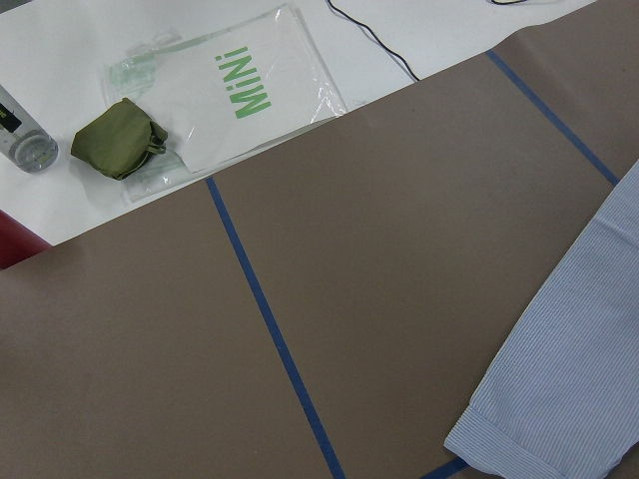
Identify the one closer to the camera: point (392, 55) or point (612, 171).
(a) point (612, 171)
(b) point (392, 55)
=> a
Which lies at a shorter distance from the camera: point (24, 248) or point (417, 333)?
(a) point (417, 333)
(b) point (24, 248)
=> a
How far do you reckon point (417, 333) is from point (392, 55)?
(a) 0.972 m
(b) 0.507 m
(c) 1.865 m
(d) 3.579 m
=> b
